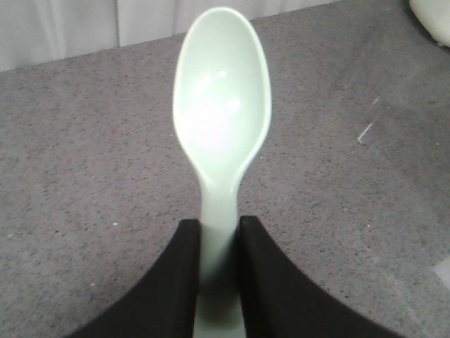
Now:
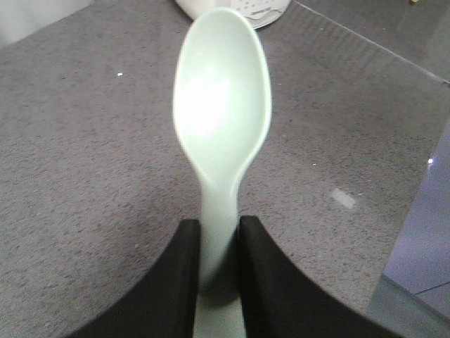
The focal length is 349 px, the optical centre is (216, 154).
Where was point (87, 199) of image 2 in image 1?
[341, 130]
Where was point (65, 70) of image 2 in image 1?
[324, 40]
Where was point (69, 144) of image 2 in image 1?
[327, 89]
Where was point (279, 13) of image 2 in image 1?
out of view
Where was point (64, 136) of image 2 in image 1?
[323, 83]
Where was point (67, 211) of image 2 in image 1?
[328, 132]
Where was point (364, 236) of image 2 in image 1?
out of view
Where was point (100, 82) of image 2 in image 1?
[350, 55]
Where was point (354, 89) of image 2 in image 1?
out of view
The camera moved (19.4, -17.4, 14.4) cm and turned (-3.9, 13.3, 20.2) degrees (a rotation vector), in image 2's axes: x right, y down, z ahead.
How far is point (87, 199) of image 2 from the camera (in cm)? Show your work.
Match in image 1: (341, 130)
Lens distortion: small
Without the rotation = (341, 130) rotated by (3.9, -13.3, -20.2) degrees = (238, 82)
Parallax in x = 238 - 87 = 151 px
Pixels from centre = 238 - 216 = 22 px
Depth = (focal length * move right - pixels from centre * move ahead) / parallax = (349 * 19.4 - 22 * 14.4) / 151 = (6770.6 - 316.8) / 151 = 6453.8 / 151 = 42.7 cm
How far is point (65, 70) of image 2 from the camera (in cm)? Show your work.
Match in image 1: (324, 40)
Lens distortion: small
Without the rotation = (324, 40) rotated by (3.9, -13.3, -20.2) degrees = (194, 1)
Parallax in x = 194 - 65 = 129 px
Pixels from centre = 194 - 216 = -22 px
Depth = (focal length * move right - pixels from centre * move ahead) / parallax = (349 * 19.4 - (-22) * 14.4) / 129 = (6770.6 - (-316.8)) / 129 = 7087.4 / 129 = 54.9 cm
